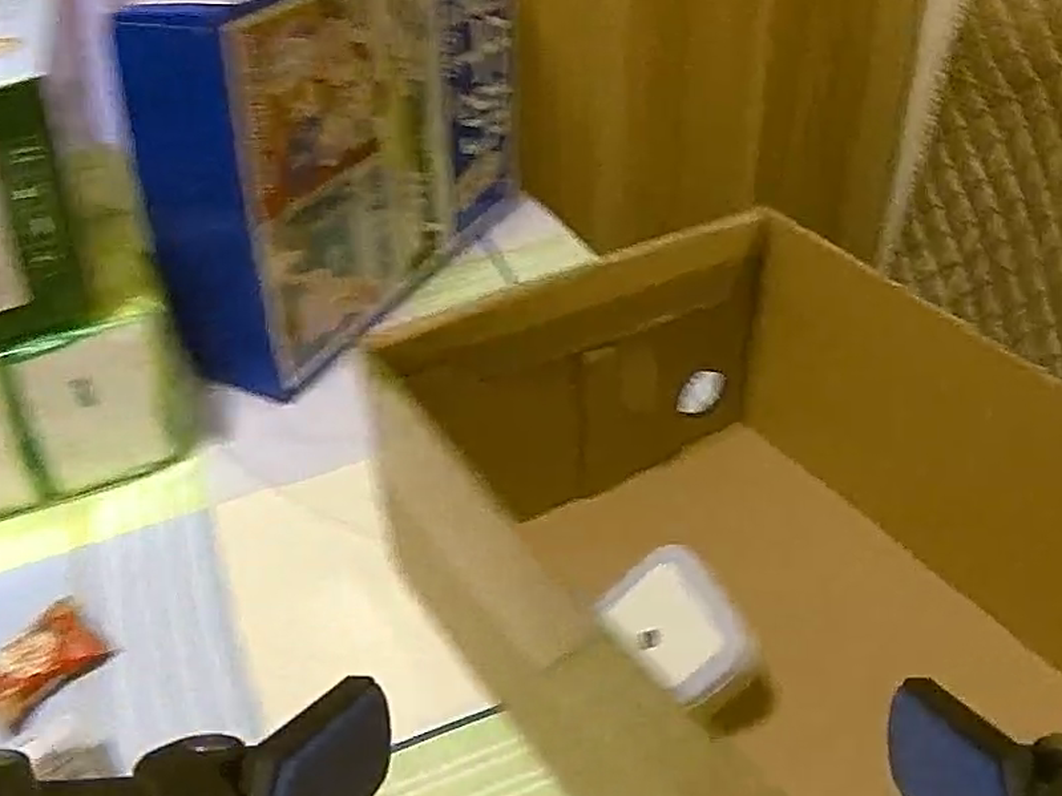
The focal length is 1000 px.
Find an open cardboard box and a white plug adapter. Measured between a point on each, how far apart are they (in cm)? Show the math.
Open cardboard box: at (1056, 421), depth ≈ 37.3 cm
White plug adapter: at (677, 627), depth ≈ 37.3 cm
Offset in the image plane ≈ 17.1 cm
Depth offset = 37.3 - 37.3 = 0.0 cm
Distance = √(offset in the image plane² + depth offset²) = √(17.1² + 0.0²) = 17.1 cm
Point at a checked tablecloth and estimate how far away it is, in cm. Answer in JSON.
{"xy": [271, 568], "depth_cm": 44.7}
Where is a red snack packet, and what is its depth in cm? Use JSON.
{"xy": [39, 654], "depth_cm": 37.3}
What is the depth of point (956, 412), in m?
0.418
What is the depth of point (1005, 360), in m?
0.382
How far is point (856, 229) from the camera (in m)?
1.049
